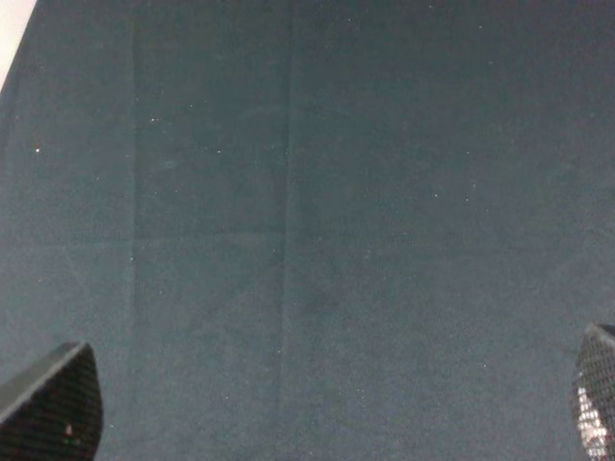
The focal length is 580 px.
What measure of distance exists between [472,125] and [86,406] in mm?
391

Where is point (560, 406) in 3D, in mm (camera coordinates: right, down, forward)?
(145, 103, 338)

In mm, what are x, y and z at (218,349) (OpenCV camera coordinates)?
(-55, 75, 363)

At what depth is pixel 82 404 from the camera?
0.10 metres

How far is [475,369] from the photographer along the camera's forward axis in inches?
13.79

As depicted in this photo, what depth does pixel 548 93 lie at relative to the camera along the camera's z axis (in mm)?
451

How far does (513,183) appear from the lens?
413 millimetres

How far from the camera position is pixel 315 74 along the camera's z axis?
47.3 centimetres

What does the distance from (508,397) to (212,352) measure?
0.582 ft

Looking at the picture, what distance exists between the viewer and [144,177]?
1.404 ft

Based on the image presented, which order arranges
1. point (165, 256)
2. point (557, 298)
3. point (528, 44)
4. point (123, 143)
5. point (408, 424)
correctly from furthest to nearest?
1. point (528, 44)
2. point (123, 143)
3. point (165, 256)
4. point (557, 298)
5. point (408, 424)

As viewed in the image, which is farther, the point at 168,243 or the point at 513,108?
the point at 513,108

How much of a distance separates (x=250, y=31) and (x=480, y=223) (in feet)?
0.83

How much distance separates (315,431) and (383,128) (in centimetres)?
22.6

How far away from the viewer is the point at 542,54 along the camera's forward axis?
0.47 metres

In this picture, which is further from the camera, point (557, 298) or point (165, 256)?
point (165, 256)

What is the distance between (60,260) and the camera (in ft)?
1.30

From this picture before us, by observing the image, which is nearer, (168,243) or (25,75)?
(168,243)

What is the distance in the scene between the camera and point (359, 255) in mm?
390

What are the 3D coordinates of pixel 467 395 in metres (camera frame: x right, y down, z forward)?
(0.093, 0.098, 0.343)

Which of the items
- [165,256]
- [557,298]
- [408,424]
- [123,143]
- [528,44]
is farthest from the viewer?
[528,44]

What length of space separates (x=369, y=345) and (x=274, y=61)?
0.818 feet

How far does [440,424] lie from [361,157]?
0.630ft
